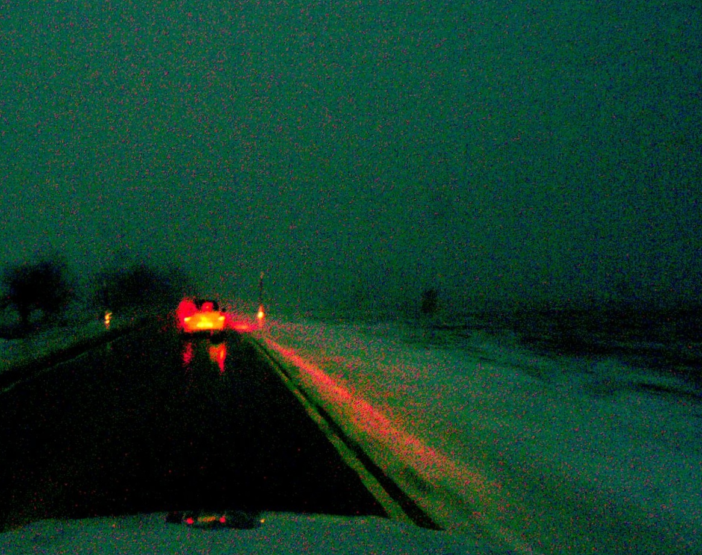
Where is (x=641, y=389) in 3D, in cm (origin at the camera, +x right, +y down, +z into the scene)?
(411, 168, 1007)

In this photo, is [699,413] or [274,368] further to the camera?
[274,368]

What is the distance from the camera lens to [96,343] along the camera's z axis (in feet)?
57.6

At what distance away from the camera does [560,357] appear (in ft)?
49.3

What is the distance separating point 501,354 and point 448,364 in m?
2.68

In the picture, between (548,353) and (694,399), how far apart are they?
21.2 feet

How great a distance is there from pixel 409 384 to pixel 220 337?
12.5 m

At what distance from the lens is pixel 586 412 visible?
8.26 meters

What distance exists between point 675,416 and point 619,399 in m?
1.15

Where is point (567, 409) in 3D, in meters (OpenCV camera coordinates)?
(2.67, 1.72, 8.58)

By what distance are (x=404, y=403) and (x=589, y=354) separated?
8.91 meters

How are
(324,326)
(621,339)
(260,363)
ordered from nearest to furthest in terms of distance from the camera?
(260,363)
(621,339)
(324,326)

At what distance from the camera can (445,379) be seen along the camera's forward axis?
1082cm

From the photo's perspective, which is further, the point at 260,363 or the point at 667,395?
the point at 260,363

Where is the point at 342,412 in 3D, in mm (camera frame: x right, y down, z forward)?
(-184, 1719, 7653)

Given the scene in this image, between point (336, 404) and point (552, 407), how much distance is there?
110 inches

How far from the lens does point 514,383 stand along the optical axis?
10.6 metres

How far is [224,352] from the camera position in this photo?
2128 centimetres

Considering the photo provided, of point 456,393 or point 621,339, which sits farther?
point 621,339

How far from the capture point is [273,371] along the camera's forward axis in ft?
36.6

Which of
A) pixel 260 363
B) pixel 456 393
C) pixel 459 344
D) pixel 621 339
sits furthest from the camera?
pixel 621 339

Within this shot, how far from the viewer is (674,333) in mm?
22636

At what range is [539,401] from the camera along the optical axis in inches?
356
